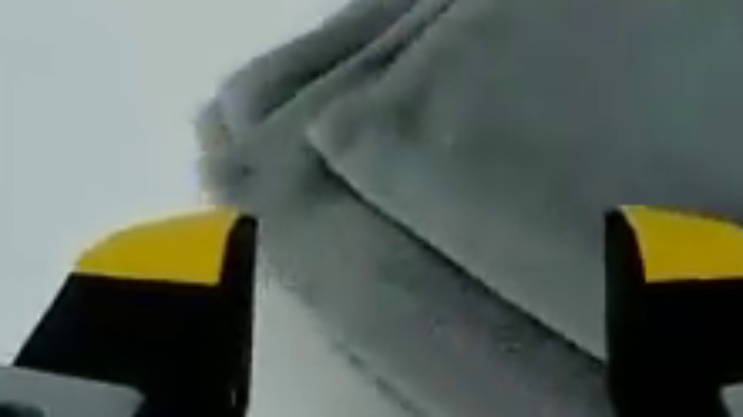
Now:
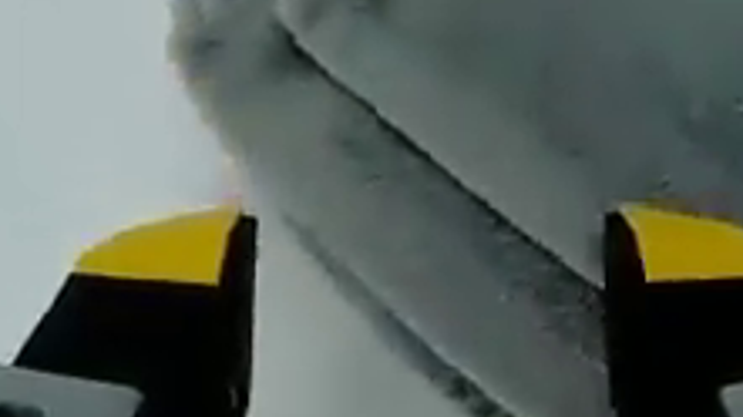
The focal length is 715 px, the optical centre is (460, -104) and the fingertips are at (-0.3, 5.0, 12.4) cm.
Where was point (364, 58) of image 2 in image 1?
[399, 182]
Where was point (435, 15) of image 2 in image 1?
[462, 125]
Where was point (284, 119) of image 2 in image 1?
[321, 246]
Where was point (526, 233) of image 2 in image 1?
[557, 332]
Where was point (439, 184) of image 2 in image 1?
[475, 298]
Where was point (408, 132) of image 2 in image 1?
[443, 248]
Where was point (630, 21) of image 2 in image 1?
[654, 124]
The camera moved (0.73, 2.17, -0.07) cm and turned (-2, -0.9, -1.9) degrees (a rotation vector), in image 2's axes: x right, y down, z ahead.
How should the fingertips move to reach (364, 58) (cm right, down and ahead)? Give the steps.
Same point in image 1: (399, 182)
Lens distortion: too large to triangulate
Depth ≈ 15.9 cm
Right of the camera = (x - centre x) · depth / focal length = (364 - 460) · 15.9 / 715 = -2.1 cm
Down from the camera = (y - centre y) · depth / focal length = (58 - (-104)) · 15.9 / 715 = 3.6 cm
From the fingertips = (right, down, depth) - fingertips = (-2.1, 3.6, 15.9) - (-0.3, 5.0, 12.4) = (-1.8, -1.4, 3.5) cm
Would closing now pinch that exact spot? no
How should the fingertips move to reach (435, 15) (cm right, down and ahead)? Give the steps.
Same point in image 1: (462, 125)
Lens distortion: too large to triangulate
Depth ≈ 17.0 cm
Right of the camera = (x - centre x) · depth / focal length = (435 - 460) · 17.0 / 715 = -0.6 cm
Down from the camera = (y - centre y) · depth / focal length = (15 - (-104)) · 17.0 / 715 = 2.8 cm
From the fingertips = (right, down, depth) - fingertips = (-0.6, 2.8, 17.0) - (-0.3, 5.0, 12.4) = (-0.3, -2.2, 4.6) cm
Would closing now pinch that exact spot? no
